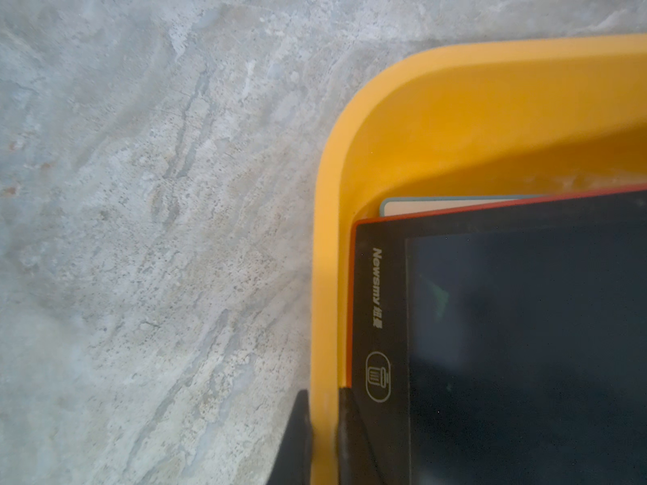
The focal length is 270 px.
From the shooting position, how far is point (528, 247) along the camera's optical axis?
0.111 metres

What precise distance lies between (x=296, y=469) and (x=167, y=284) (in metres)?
0.129

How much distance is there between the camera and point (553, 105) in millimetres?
117

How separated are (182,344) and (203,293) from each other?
0.091 ft

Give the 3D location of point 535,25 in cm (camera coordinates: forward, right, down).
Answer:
(17.1, 13.3, -12.7)

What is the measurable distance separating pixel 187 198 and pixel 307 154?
76mm

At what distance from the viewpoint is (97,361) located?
0.151 metres

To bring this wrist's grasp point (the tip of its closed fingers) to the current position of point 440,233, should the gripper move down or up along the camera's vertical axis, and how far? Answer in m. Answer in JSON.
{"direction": "up", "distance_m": 0.055}

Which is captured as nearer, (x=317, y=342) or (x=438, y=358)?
(x=317, y=342)

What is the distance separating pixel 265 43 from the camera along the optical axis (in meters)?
0.177

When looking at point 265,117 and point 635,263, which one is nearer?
point 635,263

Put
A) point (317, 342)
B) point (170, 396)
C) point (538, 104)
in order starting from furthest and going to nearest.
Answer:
point (170, 396) → point (538, 104) → point (317, 342)

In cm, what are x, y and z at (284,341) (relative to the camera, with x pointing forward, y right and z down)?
(14.9, -2.1, 5.1)

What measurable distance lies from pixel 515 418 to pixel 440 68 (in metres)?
0.128

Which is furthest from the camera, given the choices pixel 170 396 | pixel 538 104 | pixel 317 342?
pixel 170 396

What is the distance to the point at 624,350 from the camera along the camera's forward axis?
92mm

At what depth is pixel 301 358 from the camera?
0.147 meters

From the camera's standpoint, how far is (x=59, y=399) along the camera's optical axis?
149 mm

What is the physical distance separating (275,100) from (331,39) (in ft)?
0.172

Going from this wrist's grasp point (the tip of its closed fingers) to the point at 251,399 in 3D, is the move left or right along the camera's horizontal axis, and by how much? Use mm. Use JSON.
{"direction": "left", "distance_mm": 39}

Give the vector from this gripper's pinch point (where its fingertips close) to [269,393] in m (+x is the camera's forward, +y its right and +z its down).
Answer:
(0.050, -0.029, 0.025)

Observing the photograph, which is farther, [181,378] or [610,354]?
[181,378]

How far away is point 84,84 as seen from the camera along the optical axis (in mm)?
178

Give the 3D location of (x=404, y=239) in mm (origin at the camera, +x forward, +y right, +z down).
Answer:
(134, 40, -1)

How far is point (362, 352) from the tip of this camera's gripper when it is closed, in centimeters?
4.0

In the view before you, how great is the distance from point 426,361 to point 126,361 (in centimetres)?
15.9

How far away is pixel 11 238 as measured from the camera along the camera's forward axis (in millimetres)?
164
